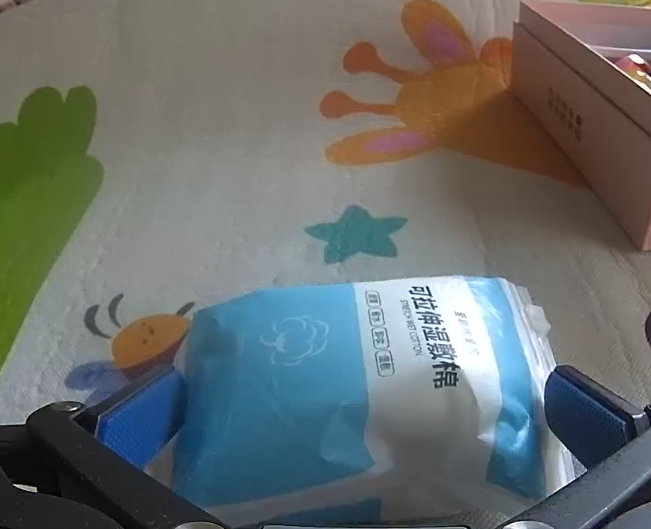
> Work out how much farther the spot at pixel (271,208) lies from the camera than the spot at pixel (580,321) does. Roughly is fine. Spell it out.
Eight centimetres.
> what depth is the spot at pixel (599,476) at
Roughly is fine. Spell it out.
Seven centimetres.
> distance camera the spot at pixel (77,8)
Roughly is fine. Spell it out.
Thirty-eight centimetres.
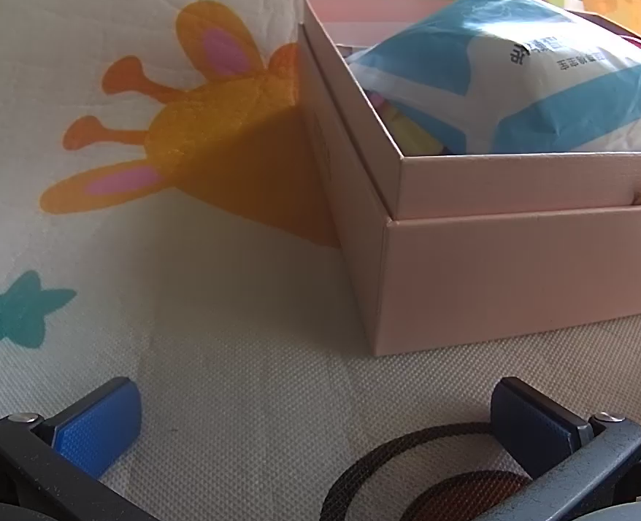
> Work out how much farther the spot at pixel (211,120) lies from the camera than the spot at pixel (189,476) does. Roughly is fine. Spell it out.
Sixteen centimetres.
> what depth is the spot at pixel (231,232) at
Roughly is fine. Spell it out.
Twenty-two centimetres.
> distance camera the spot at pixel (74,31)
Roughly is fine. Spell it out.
Thirty centimetres.
